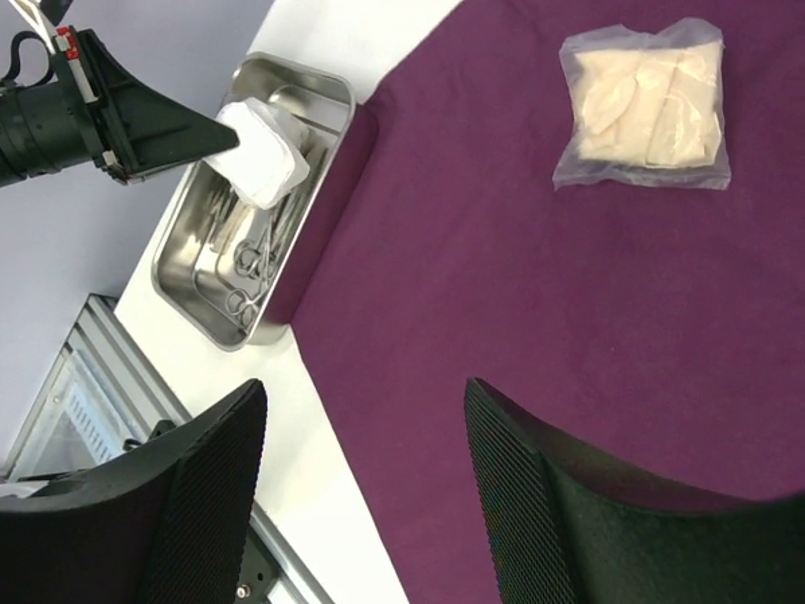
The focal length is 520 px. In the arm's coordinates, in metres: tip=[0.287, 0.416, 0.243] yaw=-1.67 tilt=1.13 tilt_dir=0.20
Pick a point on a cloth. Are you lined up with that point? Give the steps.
Cloth: at (633, 312)
Going straight down, the gripper lands at: (550, 404)
Offset right in the picture ≈ 0.053 m
Offset up in the picture ≈ 0.055 m
Picture right, in the arm's axes = (cos(yaw), sin(yaw)) = (cos(-1.67), sin(-1.67)) = (-0.099, -0.995)
Picture up, in the arm's axes = (-sin(yaw), cos(yaw)) = (0.995, -0.099)
Move = offset right × picture right + offset up × picture up = 0.053 × (-0.099, -0.995) + 0.055 × (0.995, -0.099) = (0.049, -0.058) m
Target = tip + move = (0.287, 0.416) + (0.049, -0.058) = (0.336, 0.358) m
Length of the move = √(0.049² + (-0.058)²) = 0.076 m
Lined up (within 0.02 m)? 0.076 ≥ 0.02, so no
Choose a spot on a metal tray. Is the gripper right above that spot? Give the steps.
Metal tray: at (238, 292)
Going straight down, the gripper lands at: (550, 404)
Offset right in the picture ≈ -0.277 m
Offset up in the picture ≈ 0.108 m
Picture right, in the arm's axes = (cos(yaw), sin(yaw)) = (cos(-1.67), sin(-1.67)) = (-0.099, -0.995)
Picture up, in the arm's axes = (-sin(yaw), cos(yaw)) = (0.995, -0.099)
Move = offset right × picture right + offset up × picture up = -0.277 × (-0.099, -0.995) + 0.108 × (0.995, -0.099) = (0.135, 0.265) m
Target = tip + move = (0.287, 0.416) + (0.135, 0.265) = (0.422, 0.681) m
Length of the move = √(0.135² + 0.265²) = 0.297 m
Lined up (within 0.02 m)? 0.297 ≥ 0.02, so no
